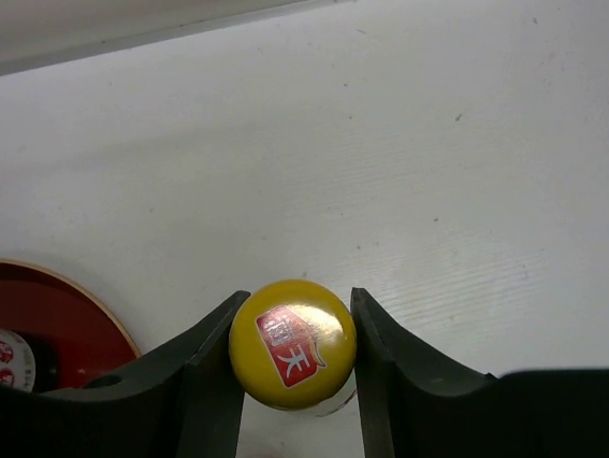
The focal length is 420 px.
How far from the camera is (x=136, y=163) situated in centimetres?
34.8

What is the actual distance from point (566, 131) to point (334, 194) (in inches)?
7.55

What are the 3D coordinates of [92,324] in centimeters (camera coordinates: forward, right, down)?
(30.2, -15.1, 6.8)

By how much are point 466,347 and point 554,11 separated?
1.011 ft

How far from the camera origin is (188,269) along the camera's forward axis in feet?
1.031

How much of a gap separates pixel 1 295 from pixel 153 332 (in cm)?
12.1

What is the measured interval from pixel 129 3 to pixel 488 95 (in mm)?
326

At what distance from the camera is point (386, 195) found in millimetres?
322

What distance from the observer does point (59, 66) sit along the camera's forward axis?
0.388 metres

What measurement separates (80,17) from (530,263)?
438 millimetres

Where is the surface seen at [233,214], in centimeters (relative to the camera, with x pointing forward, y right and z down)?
(32.6, -5.4, -1.1)

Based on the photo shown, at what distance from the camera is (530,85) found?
347mm

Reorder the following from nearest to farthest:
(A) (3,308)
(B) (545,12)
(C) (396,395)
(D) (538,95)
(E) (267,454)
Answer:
(C) (396,395) → (E) (267,454) → (A) (3,308) → (D) (538,95) → (B) (545,12)

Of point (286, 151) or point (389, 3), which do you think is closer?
point (286, 151)

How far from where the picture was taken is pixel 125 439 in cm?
5.2

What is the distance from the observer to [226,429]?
0.104m

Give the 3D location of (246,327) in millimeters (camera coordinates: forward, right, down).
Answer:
(109, -15, 25)

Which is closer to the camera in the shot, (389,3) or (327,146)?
(327,146)

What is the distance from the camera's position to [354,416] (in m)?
0.272

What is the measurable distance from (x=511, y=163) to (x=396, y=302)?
14.3 centimetres

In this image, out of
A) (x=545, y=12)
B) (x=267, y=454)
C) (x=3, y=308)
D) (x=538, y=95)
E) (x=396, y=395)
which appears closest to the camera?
(x=396, y=395)

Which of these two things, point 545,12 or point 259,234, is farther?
point 545,12

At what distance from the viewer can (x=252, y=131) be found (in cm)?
34.9
